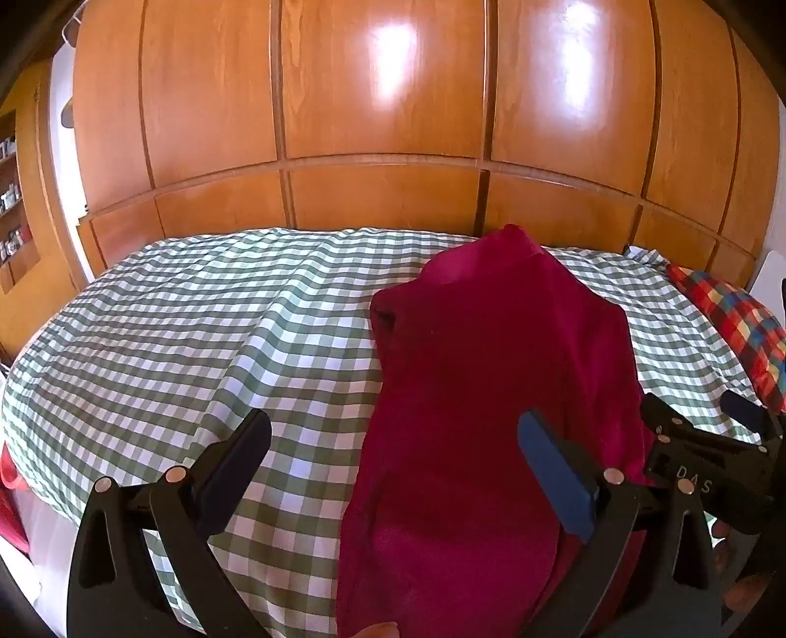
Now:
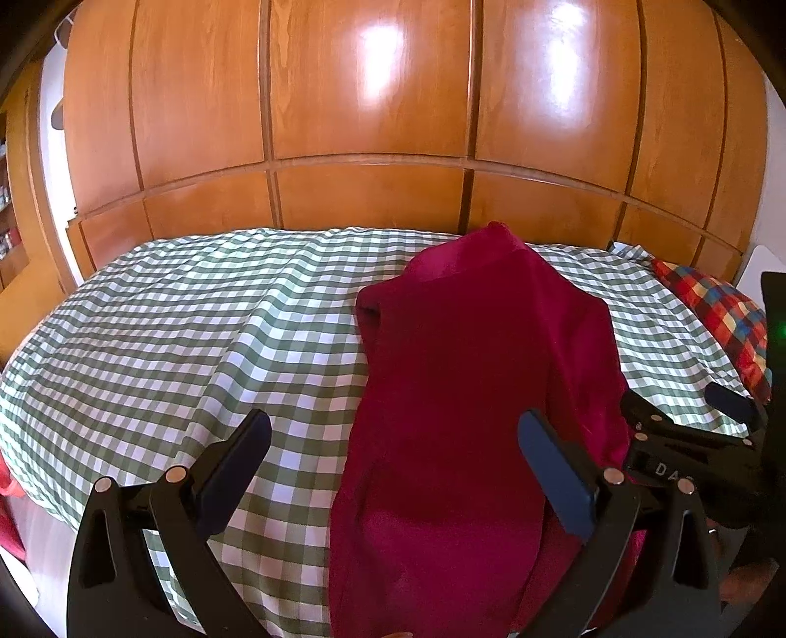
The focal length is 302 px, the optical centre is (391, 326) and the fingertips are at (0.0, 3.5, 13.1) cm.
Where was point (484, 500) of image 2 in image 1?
[500, 515]
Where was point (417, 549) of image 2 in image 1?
[429, 564]
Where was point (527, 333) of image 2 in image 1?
[547, 341]
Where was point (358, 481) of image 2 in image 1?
[369, 492]
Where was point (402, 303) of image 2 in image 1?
[417, 307]
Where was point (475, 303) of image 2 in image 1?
[494, 308]
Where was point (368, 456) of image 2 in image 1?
[379, 466]
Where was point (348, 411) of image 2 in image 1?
[361, 419]
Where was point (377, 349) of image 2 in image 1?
[390, 354]
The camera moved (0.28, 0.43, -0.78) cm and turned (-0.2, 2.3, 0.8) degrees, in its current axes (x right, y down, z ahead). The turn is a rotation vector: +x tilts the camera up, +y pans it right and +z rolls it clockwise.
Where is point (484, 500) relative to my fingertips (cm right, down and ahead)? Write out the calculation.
Same point in image 1: (500, 515)
Lens distortion: too large to triangulate
Depth by eye ≈ 15.1 cm
Right of the camera ≈ 5.5 cm
Down from the camera ≈ 10.3 cm
Offset = (right, down, depth) − fingertips = (5.5, 10.3, 15.1) − (0.0, 3.5, 13.1) = (5.5, 6.8, 2.0) cm
Between the fingers? no
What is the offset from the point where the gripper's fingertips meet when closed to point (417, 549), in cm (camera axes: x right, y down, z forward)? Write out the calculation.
Same point in image 1: (429, 564)
Lens distortion: too large to triangulate
Depth by eye ≈ 13.6 cm
Right of the camera ≈ 1.5 cm
Down from the camera ≈ 12.6 cm
Offset = (right, down, depth) − fingertips = (1.5, 12.6, 13.6) − (0.0, 3.5, 13.1) = (1.5, 9.1, 0.5) cm
Between the fingers? no
